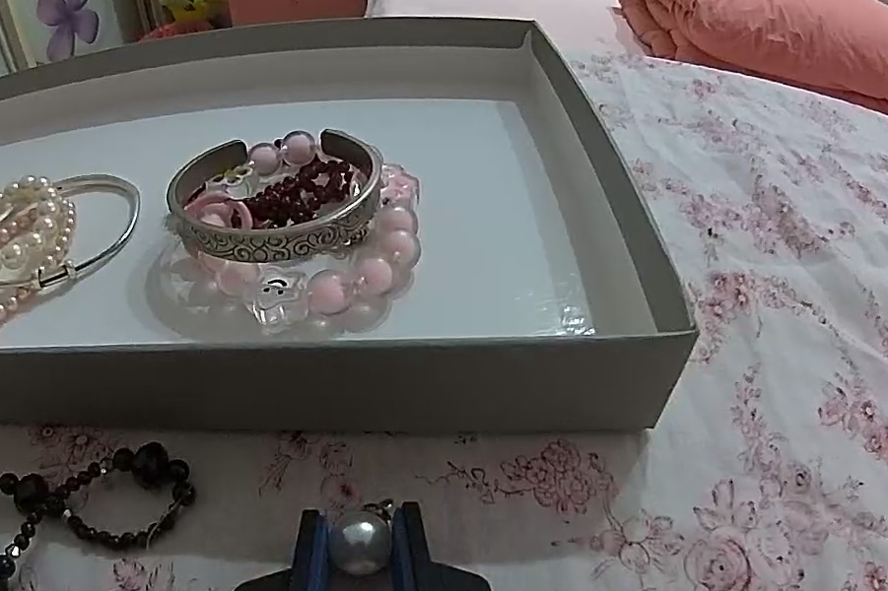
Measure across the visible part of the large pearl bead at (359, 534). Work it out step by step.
Real size ≈ 1.4 cm
Endpoints: (359, 509), (359, 575)
Apparent size = 575 - 509 = 66 px
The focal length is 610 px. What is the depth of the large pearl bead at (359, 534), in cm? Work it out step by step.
Distance = focal length * real size / apparent size = 610 * 1.4 / 66 = 12.9 cm
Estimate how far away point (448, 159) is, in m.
0.22
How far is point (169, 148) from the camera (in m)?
0.24
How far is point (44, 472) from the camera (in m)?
0.14
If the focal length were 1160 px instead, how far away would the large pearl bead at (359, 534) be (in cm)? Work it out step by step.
Distance = focal length * real size / apparent size = 1160 * 1.4 / 66 = 24.6 cm
